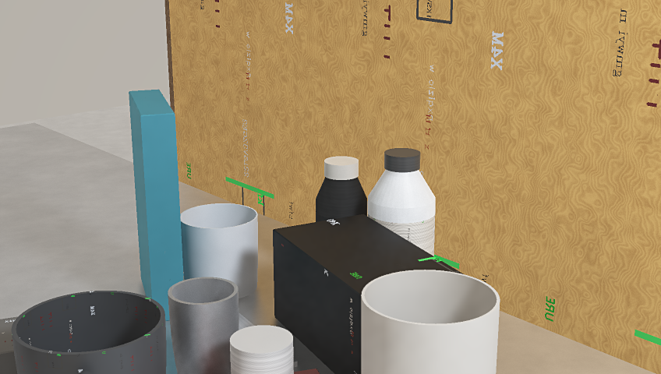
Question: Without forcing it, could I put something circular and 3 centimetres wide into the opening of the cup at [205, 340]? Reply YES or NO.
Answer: YES.

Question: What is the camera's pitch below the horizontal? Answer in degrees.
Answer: 17

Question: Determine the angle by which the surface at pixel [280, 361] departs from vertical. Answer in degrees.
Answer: 0

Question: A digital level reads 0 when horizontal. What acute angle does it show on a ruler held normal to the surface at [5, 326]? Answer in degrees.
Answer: 90

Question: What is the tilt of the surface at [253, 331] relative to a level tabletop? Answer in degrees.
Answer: 0

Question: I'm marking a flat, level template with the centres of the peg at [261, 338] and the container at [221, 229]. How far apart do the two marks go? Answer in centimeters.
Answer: 23

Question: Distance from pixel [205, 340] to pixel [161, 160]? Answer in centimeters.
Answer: 16

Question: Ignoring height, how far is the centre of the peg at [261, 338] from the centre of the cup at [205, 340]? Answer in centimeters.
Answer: 7

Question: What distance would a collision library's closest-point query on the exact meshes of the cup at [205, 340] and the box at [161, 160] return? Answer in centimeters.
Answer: 9

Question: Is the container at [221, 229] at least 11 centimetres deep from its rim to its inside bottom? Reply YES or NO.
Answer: NO.

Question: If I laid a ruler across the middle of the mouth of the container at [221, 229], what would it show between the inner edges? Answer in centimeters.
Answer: 7

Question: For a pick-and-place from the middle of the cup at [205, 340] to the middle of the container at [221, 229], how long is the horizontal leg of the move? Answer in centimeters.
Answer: 18

